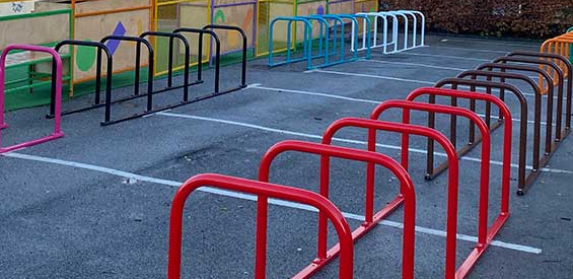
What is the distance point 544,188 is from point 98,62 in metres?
4.99

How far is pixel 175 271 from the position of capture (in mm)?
4046

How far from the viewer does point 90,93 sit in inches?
454

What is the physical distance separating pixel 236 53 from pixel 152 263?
35.8 ft

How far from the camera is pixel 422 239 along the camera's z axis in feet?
19.7

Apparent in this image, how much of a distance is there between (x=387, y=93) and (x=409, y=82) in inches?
49.8

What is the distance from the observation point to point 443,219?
648 centimetres

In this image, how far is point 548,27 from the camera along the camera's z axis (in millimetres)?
21719

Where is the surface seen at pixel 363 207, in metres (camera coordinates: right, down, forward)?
(0.57, 0.50, 6.75)

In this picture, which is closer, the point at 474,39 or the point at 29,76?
the point at 29,76

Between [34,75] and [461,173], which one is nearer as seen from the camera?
[461,173]

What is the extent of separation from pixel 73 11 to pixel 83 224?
5.48m

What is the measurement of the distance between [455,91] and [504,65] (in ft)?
6.80

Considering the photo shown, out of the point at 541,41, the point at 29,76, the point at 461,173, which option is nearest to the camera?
the point at 461,173

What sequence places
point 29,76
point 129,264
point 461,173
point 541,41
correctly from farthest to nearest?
point 541,41
point 29,76
point 461,173
point 129,264

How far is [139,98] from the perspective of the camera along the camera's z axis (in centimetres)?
1131

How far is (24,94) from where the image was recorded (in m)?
11.2

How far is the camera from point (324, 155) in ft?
15.7

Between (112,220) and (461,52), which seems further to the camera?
(461,52)

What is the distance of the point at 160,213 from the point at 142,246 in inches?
29.0

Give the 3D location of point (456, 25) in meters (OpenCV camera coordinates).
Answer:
(4.20, -2.80, 22.59)

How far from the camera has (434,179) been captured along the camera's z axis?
762cm

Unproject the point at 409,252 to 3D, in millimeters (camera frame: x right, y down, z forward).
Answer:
(578, 530, 4326)
